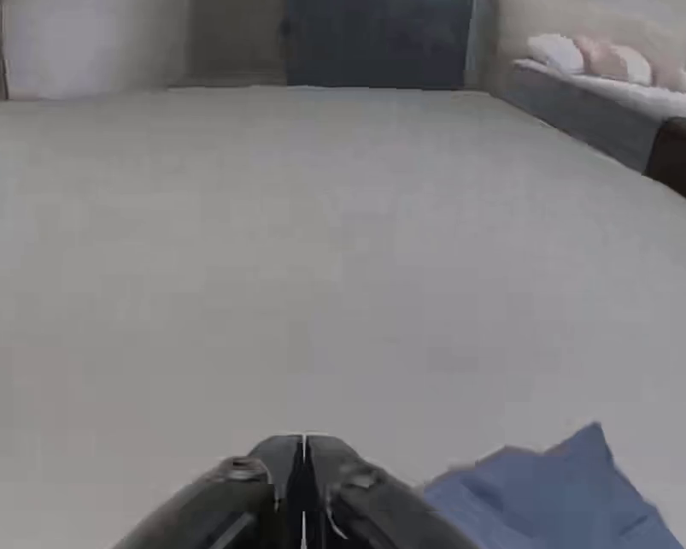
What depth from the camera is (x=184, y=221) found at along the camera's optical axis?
50.9cm

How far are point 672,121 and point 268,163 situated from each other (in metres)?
1.731

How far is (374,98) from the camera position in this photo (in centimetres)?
112.2

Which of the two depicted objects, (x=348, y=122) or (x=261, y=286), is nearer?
(x=261, y=286)

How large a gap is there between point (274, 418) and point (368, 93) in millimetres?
1046

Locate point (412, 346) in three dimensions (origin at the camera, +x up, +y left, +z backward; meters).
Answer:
(-0.055, -0.053, -0.367)

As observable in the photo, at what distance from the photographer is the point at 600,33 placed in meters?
2.703

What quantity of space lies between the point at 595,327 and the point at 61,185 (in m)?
0.653

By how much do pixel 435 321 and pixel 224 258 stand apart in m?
0.204

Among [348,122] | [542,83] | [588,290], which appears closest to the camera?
[588,290]

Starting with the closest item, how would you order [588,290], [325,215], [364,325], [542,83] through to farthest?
[364,325] < [588,290] < [325,215] < [542,83]

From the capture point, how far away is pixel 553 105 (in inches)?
90.28

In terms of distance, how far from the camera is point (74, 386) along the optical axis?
29.2 cm

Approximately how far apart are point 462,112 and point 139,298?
933 millimetres

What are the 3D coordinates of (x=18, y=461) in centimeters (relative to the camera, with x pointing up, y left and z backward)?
(-11.5, 19.0, -23.4)

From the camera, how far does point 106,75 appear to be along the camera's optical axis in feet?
7.477

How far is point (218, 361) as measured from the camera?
0.334 meters

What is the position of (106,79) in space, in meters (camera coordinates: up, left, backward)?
(1.051, 1.285, -2.288)

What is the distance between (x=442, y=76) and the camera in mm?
2905

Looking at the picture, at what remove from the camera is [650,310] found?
16.93 inches

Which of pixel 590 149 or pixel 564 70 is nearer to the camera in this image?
pixel 590 149

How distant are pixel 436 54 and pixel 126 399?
9.862ft
